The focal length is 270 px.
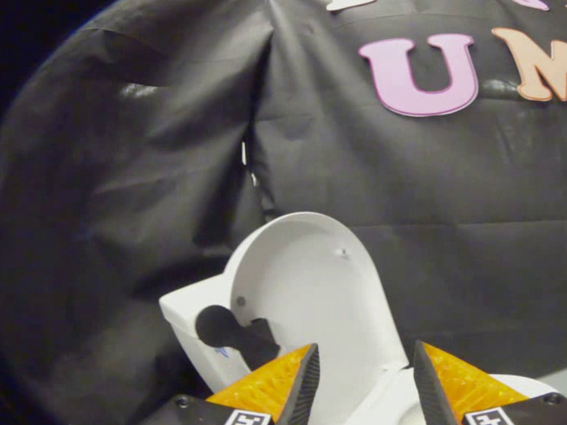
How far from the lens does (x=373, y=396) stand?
0.347 metres

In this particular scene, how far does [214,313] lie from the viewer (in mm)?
197

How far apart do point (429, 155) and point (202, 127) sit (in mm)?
524

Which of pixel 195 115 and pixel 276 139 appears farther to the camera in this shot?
pixel 276 139

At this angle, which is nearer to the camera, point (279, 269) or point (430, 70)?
point (279, 269)

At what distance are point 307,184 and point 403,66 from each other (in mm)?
432

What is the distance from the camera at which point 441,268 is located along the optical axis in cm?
53.5

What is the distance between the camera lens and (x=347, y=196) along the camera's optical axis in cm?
63.8

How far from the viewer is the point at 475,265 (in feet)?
1.615

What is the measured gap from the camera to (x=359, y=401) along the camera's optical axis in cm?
33.8

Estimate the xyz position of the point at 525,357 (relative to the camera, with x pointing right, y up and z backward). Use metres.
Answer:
(0.659, -0.477, -0.408)

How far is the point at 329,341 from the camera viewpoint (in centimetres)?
36.7

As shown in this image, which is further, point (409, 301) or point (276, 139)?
point (276, 139)

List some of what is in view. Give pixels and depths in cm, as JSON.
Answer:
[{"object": "white cistern", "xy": [184, 313], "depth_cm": 25.9}, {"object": "glossy white oval toilet lid", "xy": [309, 284], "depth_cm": 37.0}]

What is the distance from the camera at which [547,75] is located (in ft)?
1.068

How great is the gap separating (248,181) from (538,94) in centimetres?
78.2

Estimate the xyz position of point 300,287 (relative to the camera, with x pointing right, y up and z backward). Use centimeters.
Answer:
(2.0, -11.8, -35.7)

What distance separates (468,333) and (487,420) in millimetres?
692
